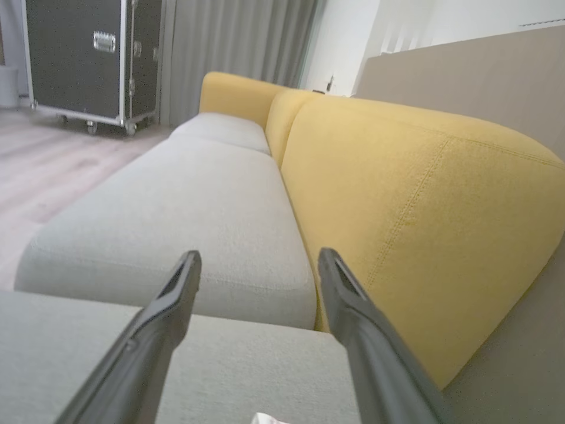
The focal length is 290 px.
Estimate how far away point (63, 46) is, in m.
2.01
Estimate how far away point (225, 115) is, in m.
2.36
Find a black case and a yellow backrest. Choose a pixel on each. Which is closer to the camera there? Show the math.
Black case: pixel (93, 39), depth ≈ 200.4 cm
Yellow backrest: pixel (431, 192), depth ≈ 41.1 cm
Comparison: 41.1 < 200.4
Closer to the camera: yellow backrest
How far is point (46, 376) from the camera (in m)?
0.26
